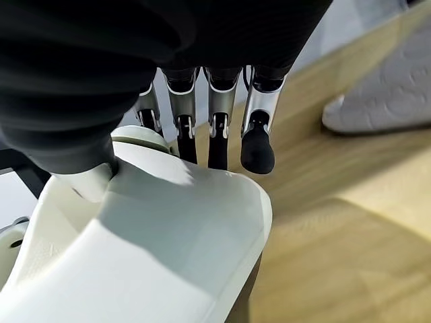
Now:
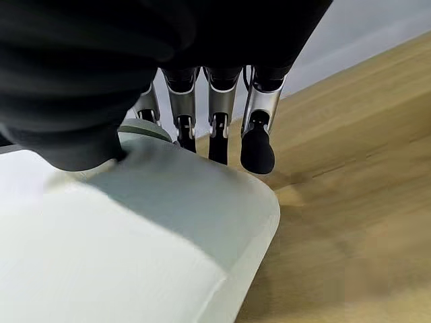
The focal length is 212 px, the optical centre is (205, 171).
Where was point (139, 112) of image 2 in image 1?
on the gripper
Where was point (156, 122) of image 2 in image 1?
on the gripper
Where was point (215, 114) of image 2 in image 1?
on the gripper
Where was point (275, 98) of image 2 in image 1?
on the gripper
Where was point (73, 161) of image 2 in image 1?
on the gripper
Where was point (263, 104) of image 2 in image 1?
on the gripper
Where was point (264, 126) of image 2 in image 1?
on the gripper
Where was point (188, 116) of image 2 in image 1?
on the gripper
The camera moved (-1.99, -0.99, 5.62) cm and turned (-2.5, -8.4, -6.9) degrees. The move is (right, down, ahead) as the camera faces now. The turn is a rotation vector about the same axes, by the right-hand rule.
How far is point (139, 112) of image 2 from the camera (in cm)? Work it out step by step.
Same point in image 1: it moves with the camera, so can't triangulate
Depth ~ 14.2 cm
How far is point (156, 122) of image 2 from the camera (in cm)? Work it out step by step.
Same point in image 1: it moves with the camera, so can't triangulate
Depth ~ 15.6 cm
